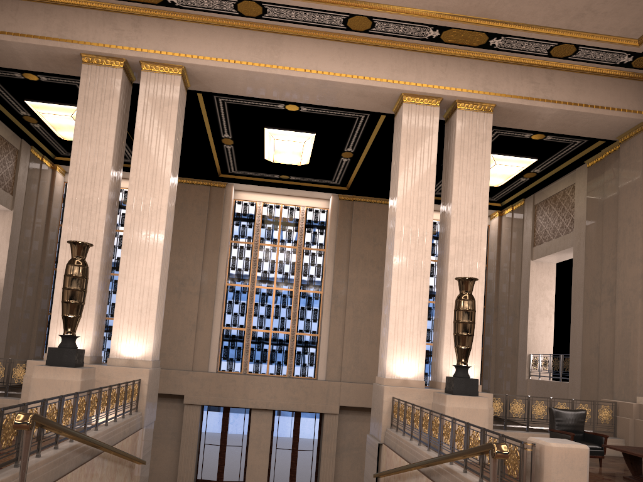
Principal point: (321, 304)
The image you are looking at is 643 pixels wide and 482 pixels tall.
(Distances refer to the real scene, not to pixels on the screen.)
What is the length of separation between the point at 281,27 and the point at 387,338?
591 centimetres

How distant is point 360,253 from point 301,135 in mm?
4962

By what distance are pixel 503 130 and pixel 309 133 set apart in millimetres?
4260

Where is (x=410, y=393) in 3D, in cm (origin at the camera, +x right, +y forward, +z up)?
(154, 954, -154)

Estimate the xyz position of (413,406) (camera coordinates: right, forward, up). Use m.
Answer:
(1.36, 8.15, -1.50)

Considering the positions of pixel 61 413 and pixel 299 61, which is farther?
pixel 299 61

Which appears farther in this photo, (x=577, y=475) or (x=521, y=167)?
(x=521, y=167)

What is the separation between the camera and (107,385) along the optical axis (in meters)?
9.04

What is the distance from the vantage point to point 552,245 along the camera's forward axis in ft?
46.7

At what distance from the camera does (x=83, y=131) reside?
9.64 metres

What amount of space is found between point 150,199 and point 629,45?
8.84 m

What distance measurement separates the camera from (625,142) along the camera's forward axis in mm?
11242

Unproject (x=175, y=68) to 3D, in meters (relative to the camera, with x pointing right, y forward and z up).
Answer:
(-2.61, 9.88, 4.23)

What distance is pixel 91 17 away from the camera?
31.7 feet

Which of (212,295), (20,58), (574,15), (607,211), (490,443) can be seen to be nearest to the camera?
(490,443)

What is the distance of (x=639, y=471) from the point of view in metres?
7.75

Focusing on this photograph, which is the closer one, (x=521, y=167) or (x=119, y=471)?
(x=119, y=471)

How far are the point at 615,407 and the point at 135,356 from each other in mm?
8742

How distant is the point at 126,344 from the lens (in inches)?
370

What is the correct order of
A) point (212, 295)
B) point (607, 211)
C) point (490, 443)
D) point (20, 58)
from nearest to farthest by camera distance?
1. point (490, 443)
2. point (20, 58)
3. point (607, 211)
4. point (212, 295)

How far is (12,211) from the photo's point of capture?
14013mm

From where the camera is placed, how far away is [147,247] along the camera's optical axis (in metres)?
9.57

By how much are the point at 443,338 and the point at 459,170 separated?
3.14 metres
